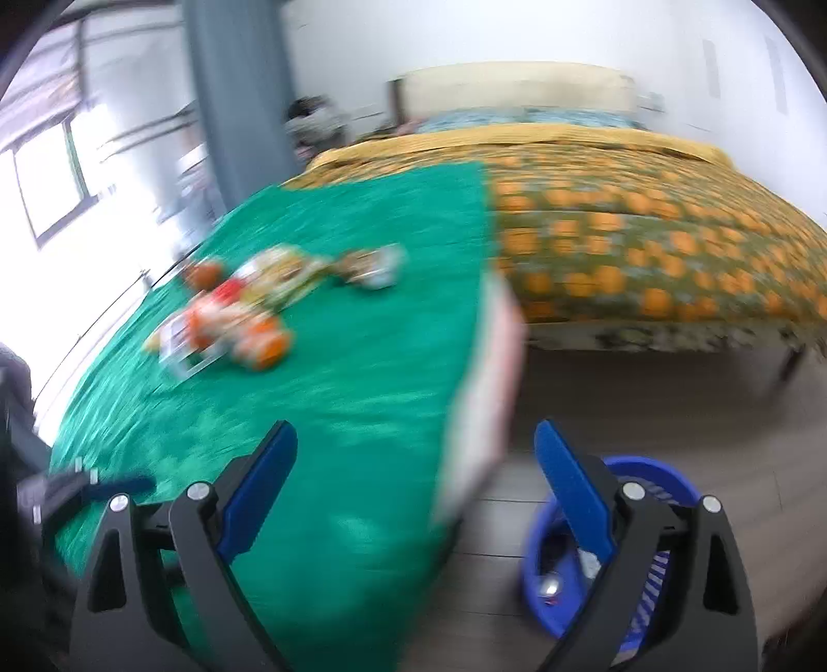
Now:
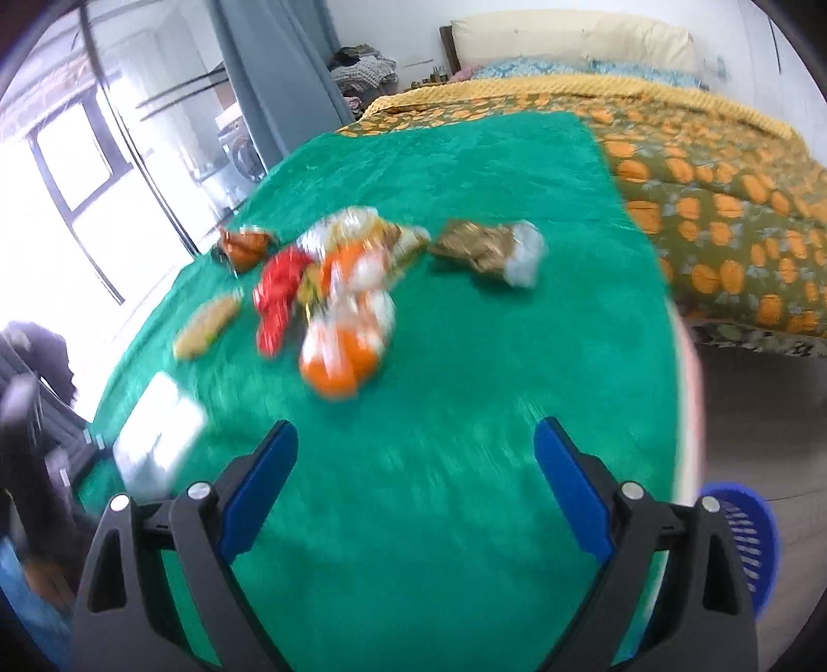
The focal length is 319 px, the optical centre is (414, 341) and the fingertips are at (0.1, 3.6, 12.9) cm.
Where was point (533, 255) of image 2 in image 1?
[393, 266]
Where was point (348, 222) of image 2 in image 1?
[274, 255]
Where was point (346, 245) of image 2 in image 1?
[270, 272]
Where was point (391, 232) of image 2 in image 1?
[304, 261]
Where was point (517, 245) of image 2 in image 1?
[382, 260]
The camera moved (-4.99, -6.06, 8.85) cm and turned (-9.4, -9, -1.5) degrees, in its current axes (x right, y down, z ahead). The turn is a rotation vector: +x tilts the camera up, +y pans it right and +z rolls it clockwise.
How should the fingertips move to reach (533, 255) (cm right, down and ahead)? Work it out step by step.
Match in image 1: (393, 266)
Lens distortion: too large to triangulate
Estimated depth: about 18.0 cm
Right of the camera: about 7.3 cm
Down from the camera: about -5.2 cm
From the fingertips = (right, down, depth) - fingertips = (7.3, -5.2, 18.0) - (0.1, 3.6, 12.9) = (7.2, -8.8, 5.1) cm
Would closing now pinch that exact spot? no
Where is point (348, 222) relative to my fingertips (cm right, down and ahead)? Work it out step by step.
Match in image 1: (274, 255)
Lens distortion: too large to triangulate
Estimated depth: about 23.1 cm
Right of the camera: about -5.1 cm
Down from the camera: about -9.2 cm
From the fingertips = (right, down, depth) - fingertips = (-5.1, -9.2, 23.1) - (0.1, 3.6, 12.9) = (-5.2, -12.8, 10.2) cm
Would closing now pinch that exact spot? no
